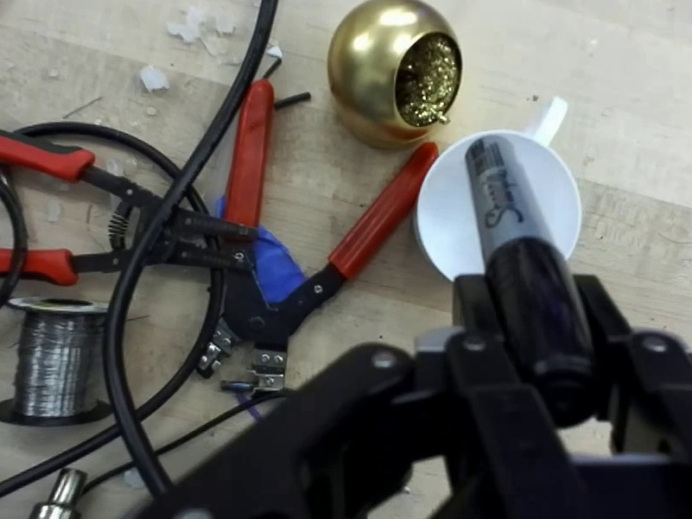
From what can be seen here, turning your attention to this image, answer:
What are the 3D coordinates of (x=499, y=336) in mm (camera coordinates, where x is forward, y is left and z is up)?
(136, -34, -17)

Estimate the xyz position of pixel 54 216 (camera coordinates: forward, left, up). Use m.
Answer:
(0.360, 0.155, 0.023)

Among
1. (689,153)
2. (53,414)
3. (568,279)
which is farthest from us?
(689,153)

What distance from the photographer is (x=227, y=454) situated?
0.10m

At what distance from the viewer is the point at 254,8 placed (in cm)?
35.4

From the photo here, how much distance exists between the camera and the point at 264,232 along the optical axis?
355 millimetres

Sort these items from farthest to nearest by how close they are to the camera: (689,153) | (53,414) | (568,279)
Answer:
(689,153) → (53,414) → (568,279)

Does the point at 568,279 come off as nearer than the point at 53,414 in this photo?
Yes

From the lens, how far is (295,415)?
0.10 metres

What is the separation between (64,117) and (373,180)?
0.556ft

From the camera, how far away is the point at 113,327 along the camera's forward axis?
0.29 metres

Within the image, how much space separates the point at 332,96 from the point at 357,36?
1.46 inches

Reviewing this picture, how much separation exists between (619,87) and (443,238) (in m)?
0.16

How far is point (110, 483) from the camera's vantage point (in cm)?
36.0

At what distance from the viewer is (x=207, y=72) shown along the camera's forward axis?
35.6 centimetres

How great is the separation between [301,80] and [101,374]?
0.619ft

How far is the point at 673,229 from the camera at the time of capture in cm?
34.9

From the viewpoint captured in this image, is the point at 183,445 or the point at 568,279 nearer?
the point at 568,279

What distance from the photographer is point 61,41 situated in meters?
0.36

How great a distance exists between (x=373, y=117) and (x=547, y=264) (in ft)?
0.56

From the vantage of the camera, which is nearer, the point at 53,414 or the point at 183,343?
the point at 53,414

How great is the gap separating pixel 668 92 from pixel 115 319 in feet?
1.04

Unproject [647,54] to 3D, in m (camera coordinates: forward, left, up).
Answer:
(0.347, -0.173, 0.118)
